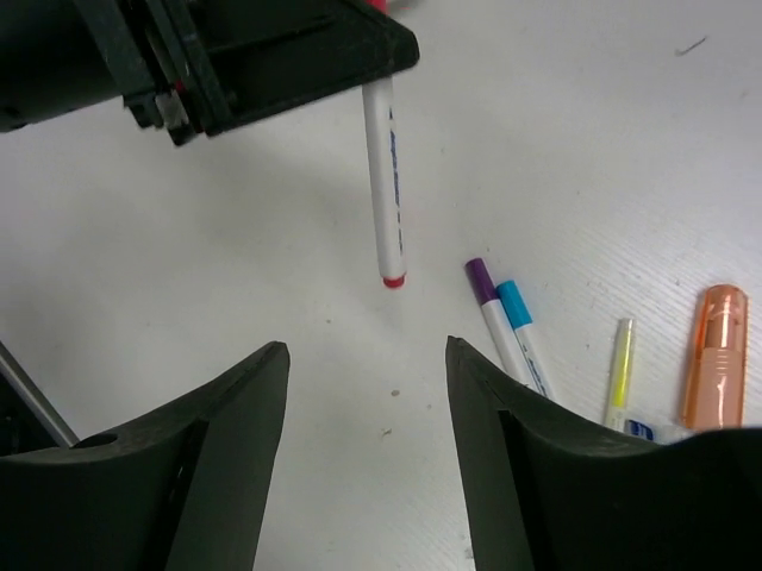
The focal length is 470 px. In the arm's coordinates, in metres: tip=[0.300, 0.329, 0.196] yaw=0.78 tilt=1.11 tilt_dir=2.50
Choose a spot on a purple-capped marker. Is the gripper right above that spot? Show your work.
Purple-capped marker: at (481, 286)
Where the gripper would land: (453, 369)
Offset right in the picture ≈ 0.022 m
Offset up in the picture ≈ 0.052 m
Picture right, in the arm's axes = (cos(yaw), sin(yaw)) = (cos(0.78), sin(0.78)) = (0.711, 0.703)
Picture up, in the arm's axes = (-sin(yaw), cos(yaw)) = (-0.703, 0.711)
Move = offset right * picture right + offset up * picture up = 0.022 * (0.711, 0.703) + 0.052 * (-0.703, 0.711) = (-0.021, 0.052) m
New position = tip + move = (0.300, 0.329) + (-0.021, 0.052) = (0.279, 0.381) m
Distance to move = sqrt((-0.021)^2 + 0.052^2) = 0.056 m
Lined up (within 0.02 m)? 0.056 >= 0.02, so no
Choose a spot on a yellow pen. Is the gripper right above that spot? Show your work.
Yellow pen: at (619, 363)
Where the gripper would land: (453, 369)
Offset right in the picture ≈ 0.100 m
Offset up in the picture ≈ 0.001 m
Picture right, in the arm's axes = (cos(yaw), sin(yaw)) = (cos(0.78), sin(0.78)) = (0.711, 0.703)
Picture up, in the arm's axes = (-sin(yaw), cos(yaw)) = (-0.703, 0.711)
Move = offset right * picture right + offset up * picture up = 0.100 * (0.711, 0.703) + 0.001 * (-0.703, 0.711) = (0.070, 0.071) m
New position = tip + move = (0.300, 0.329) + (0.070, 0.071) = (0.370, 0.400) m
Distance to move = sqrt(0.070^2 + 0.071^2) = 0.100 m
Lined up (within 0.02 m)? 0.100 >= 0.02, so no
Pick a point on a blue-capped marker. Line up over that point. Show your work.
Blue-capped marker: at (513, 303)
Where the gripper would land: (453, 369)
Offset right in the picture ≈ 0.042 m
Offset up in the picture ≈ 0.039 m
Picture right, in the arm's axes = (cos(yaw), sin(yaw)) = (cos(0.78), sin(0.78)) = (0.711, 0.703)
Picture up, in the arm's axes = (-sin(yaw), cos(yaw)) = (-0.703, 0.711)
Move = offset right * picture right + offset up * picture up = 0.042 * (0.711, 0.703) + 0.039 * (-0.703, 0.711) = (0.002, 0.057) m
New position = tip + move = (0.300, 0.329) + (0.002, 0.057) = (0.302, 0.386) m
Distance to move = sqrt(0.002^2 + 0.057^2) = 0.057 m
Lined up to begin with (within 0.02 m)? 0.057 >= 0.02, so no
